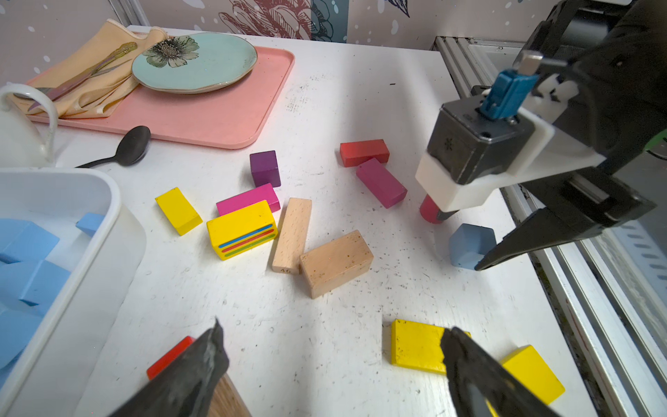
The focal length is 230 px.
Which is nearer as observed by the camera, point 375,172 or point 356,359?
point 356,359

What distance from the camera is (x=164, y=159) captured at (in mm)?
300

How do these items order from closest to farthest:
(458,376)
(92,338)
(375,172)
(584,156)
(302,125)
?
1. (458,376)
2. (584,156)
3. (92,338)
4. (375,172)
5. (302,125)

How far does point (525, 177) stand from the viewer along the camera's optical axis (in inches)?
4.65

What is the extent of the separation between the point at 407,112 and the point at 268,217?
0.285m

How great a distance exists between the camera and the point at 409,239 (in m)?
0.249

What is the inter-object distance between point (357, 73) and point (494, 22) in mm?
377

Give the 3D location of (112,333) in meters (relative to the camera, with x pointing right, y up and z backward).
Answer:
(-0.178, -0.099, -0.190)

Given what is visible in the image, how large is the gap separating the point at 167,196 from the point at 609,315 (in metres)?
0.444

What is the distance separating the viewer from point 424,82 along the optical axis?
1.440 feet

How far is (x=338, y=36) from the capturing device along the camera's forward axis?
58.0cm

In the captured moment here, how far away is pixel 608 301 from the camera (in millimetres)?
219

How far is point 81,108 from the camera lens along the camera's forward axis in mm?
321

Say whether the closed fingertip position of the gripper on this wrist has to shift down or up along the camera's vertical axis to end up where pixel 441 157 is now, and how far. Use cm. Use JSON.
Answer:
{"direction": "up", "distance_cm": 7.2}

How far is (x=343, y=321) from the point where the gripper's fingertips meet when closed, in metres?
0.116

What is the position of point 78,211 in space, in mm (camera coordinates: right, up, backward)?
(-248, -7, -228)

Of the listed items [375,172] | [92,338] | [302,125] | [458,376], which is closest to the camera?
[458,376]

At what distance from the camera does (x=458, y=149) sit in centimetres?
10.6

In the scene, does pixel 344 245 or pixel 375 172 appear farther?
pixel 375 172

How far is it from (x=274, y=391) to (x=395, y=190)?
0.207m

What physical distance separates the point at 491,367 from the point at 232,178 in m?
0.285

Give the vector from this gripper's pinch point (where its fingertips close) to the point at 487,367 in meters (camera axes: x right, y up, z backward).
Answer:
(0.047, 0.004, 0.025)

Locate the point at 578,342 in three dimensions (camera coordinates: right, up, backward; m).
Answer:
(0.217, -0.114, -0.205)

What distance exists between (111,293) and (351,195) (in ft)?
0.759

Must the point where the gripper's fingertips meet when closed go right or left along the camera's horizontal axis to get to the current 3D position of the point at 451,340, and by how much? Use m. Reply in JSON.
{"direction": "right", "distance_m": 0.045}

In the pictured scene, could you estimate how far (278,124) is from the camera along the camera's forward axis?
1.150 ft

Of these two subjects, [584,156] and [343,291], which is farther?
[343,291]
